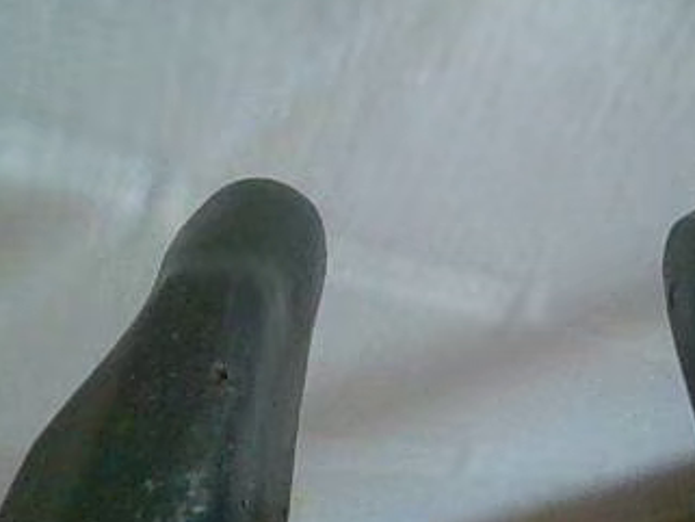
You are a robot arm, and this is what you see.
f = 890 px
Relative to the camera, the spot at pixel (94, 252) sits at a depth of 21 cm.
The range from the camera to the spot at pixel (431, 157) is 20 cm.
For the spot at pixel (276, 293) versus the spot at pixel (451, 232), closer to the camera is the spot at pixel (276, 293).
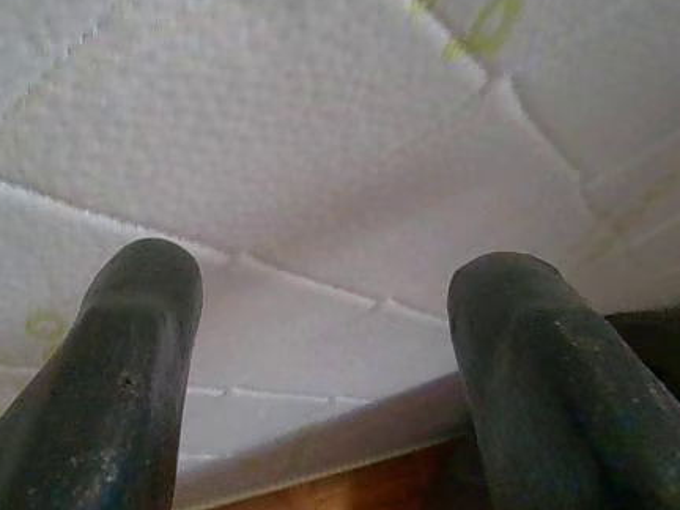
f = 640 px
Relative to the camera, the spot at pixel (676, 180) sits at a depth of 28 cm.
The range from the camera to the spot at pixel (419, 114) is 18 cm.
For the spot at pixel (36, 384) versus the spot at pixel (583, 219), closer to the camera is the spot at pixel (36, 384).
